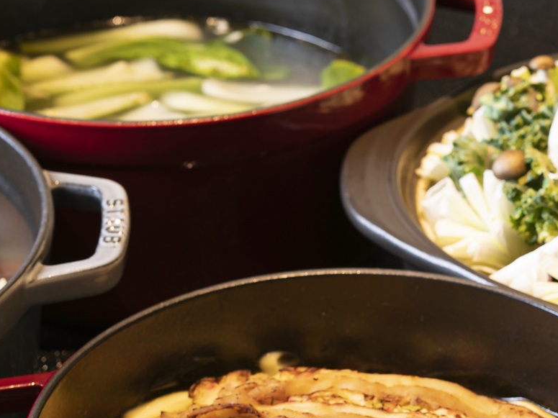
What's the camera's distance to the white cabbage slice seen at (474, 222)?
67.7 centimeters
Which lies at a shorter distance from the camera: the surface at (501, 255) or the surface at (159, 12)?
the surface at (501, 255)
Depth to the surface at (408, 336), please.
61.6 centimeters
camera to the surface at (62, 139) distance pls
66.9 centimeters
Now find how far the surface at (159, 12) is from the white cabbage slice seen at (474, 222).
29.6 centimeters
